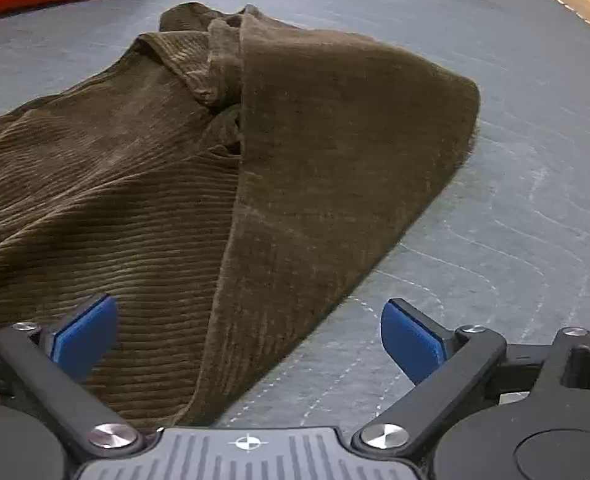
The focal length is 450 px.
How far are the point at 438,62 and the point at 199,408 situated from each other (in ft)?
1.739

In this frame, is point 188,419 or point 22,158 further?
point 22,158

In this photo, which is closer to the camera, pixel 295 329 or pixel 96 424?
pixel 96 424

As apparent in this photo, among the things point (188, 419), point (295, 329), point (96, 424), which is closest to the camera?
point (96, 424)

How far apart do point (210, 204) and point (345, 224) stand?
113mm

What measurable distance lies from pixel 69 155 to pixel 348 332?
0.313 m

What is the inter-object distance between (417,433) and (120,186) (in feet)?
1.144

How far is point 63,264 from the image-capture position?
0.326 metres

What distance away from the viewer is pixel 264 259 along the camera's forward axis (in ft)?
1.106

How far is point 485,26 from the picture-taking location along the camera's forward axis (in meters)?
0.671

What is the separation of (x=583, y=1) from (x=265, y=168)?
0.806 m

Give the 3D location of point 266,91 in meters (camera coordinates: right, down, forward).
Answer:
(-0.024, -0.135, 0.413)

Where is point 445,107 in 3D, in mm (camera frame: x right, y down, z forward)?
(151, -127, 436)

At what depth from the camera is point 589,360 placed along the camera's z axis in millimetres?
83

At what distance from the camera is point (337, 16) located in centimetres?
66.6

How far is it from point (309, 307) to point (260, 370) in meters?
0.057

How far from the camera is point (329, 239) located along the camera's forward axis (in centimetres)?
36.6

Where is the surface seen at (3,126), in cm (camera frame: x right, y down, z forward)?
(-32.2, -12.0, 43.6)

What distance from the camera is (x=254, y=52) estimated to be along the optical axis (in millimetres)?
410

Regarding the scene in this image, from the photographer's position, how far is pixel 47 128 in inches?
17.60

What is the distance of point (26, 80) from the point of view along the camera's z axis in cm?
54.0

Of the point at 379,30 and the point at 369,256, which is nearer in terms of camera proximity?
the point at 369,256

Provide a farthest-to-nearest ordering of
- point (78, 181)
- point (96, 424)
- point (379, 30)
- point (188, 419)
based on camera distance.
point (379, 30) > point (78, 181) > point (188, 419) > point (96, 424)
